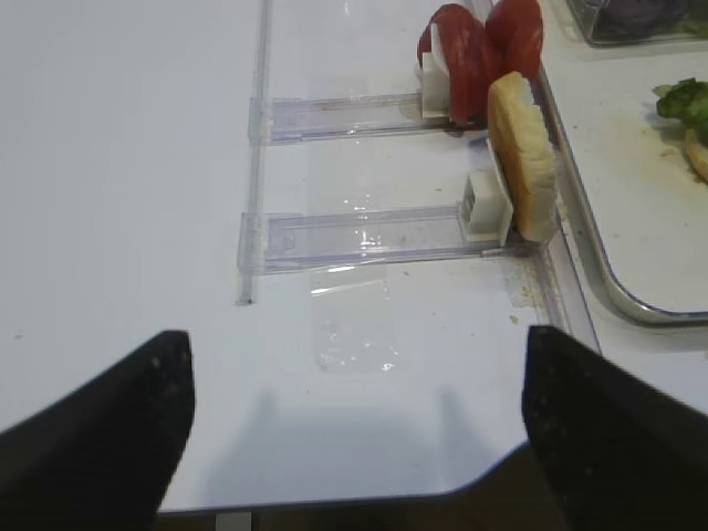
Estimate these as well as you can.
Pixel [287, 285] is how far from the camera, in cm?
It's 34.3 centimeters away.
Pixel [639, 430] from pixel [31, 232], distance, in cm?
39.2 centimeters or so.
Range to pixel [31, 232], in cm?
The camera is 37.0 centimeters from pixel [31, 232].
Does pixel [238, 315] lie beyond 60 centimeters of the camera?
no
